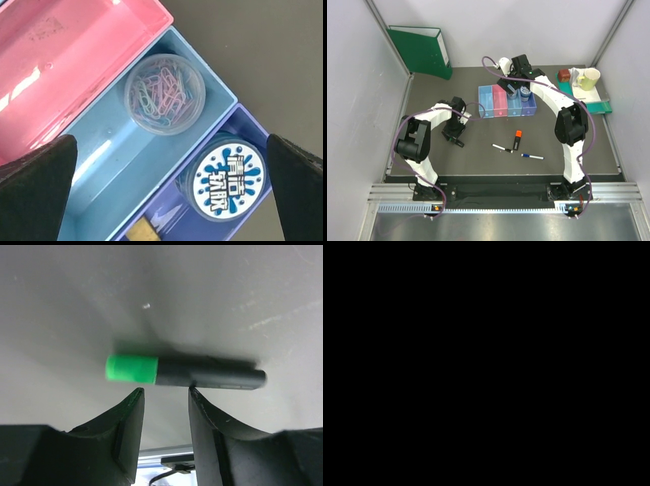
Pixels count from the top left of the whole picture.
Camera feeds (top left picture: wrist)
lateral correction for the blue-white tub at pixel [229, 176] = Right.
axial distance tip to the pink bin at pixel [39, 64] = 4.0 inches.
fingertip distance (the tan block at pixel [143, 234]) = 6.7 inches.
